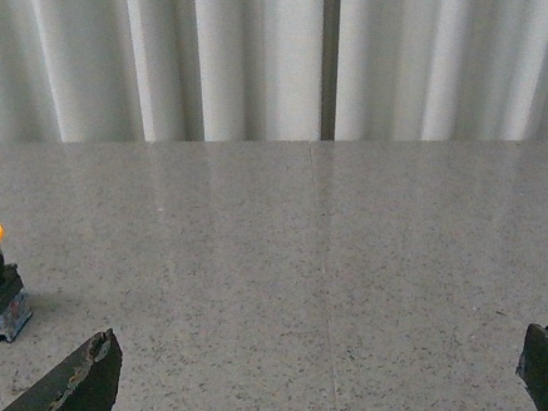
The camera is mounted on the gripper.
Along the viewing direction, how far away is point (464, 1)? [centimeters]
The camera is 60.2 centimeters from point (464, 1).
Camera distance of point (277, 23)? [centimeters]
63.1 centimeters or so.
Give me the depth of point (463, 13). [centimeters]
It's 60.8 centimeters away.
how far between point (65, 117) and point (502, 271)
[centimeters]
Roughly 55.7 centimeters.
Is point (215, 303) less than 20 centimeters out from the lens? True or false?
false
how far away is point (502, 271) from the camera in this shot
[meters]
Roughly 0.405 meters.
